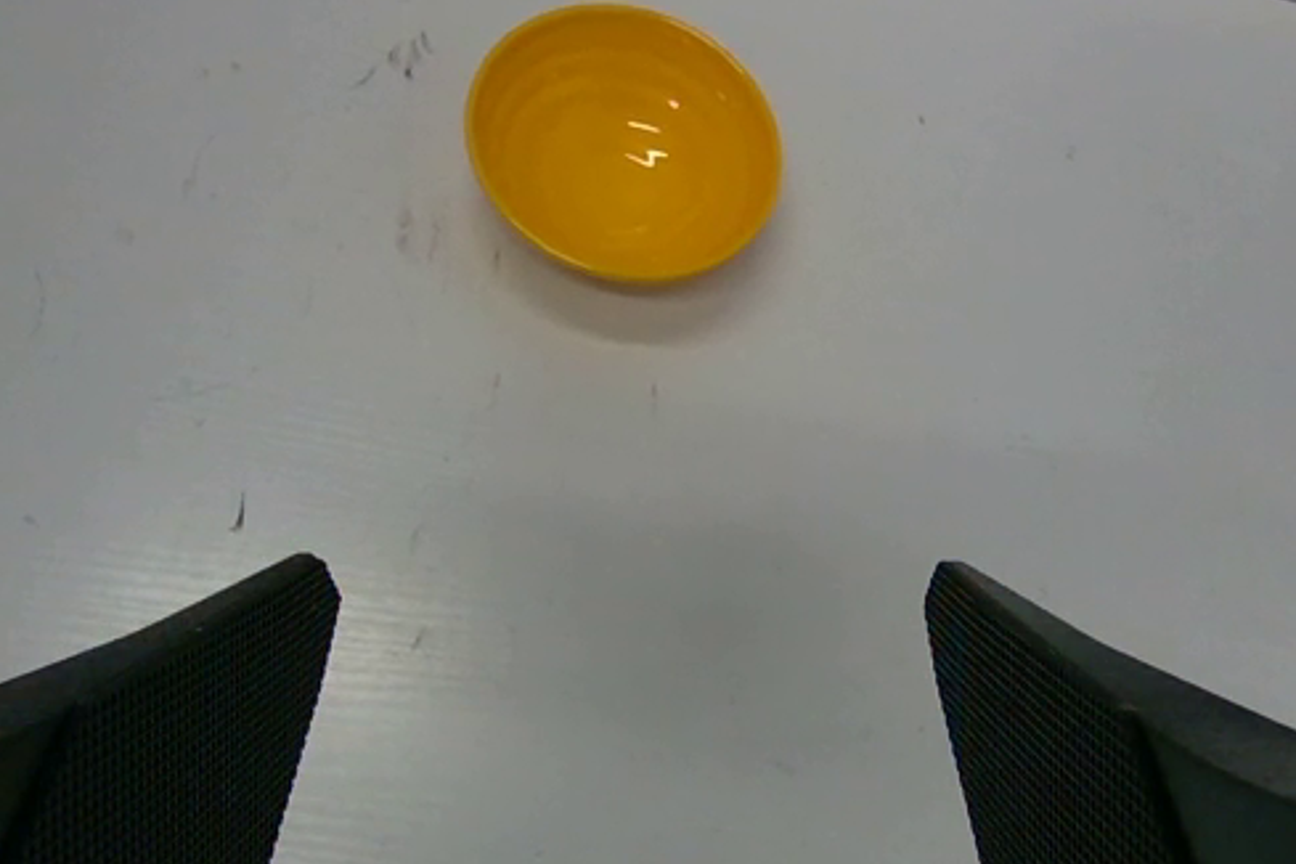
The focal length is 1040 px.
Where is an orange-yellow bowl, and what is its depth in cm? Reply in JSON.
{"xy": [621, 133], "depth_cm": 44.1}
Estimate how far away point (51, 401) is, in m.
0.370
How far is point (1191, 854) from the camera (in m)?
0.075
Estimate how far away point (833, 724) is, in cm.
40.1
